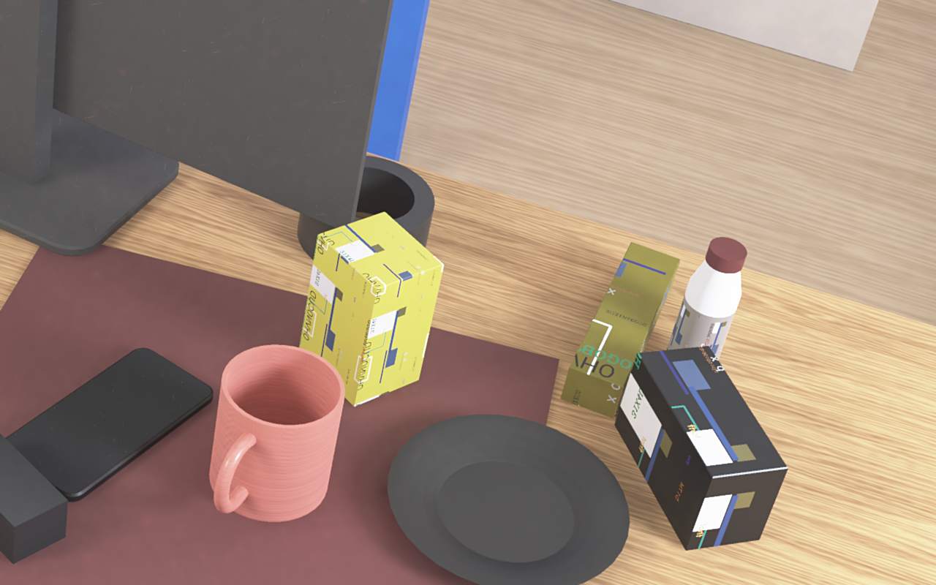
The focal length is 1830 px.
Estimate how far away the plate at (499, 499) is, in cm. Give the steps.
Physical size ≈ 17.6 cm
Edge pixels: (389, 499), (625, 499)
Size in pixels = 625 − 389 = 236 px
Depth = focal length × physical size ÷ size in pixels = 1830 × 17.6 ÷ 236 = 136.5 cm
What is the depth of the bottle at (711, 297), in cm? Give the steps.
Physical size ≈ 9.3 cm
Edge pixels: (695, 347), (731, 238)
Size in pixels = √((731 − 695)² + (347 − 238)²) = 115 px
Depth = focal length × physical size ÷ size in pixels = 1830 × 9.3 ÷ 115 = 148.0 cm
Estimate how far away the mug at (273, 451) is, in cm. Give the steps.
Physical size ≈ 12.4 cm
Edge pixels: (264, 521), (289, 345)
Size in pixels = √((289 − 264)² + (521 − 345)²) = 178 px
Depth = focal length × physical size ÷ size in pixels = 1830 × 12.4 ÷ 178 = 127.5 cm
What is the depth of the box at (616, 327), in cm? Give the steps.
Physical size ≈ 4.7 cm
Edge pixels: (593, 317), (647, 341)
Size in pixels = √((647 − 593)² + (341 − 317)²) = 59 px
Depth = focal length × physical size ÷ size in pixels = 1830 × 4.7 ÷ 59 = 145.8 cm
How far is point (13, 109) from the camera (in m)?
1.47
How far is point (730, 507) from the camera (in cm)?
131.5
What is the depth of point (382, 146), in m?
2.90
